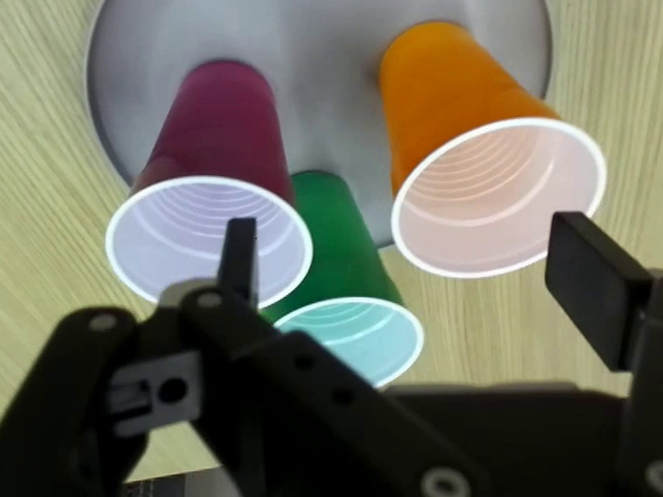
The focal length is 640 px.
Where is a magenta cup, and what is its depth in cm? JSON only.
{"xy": [212, 179], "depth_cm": 25.8}
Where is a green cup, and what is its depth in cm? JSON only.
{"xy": [360, 323], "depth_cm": 37.8}
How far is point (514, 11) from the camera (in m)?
0.342
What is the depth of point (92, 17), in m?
0.323
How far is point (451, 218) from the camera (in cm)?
32.5
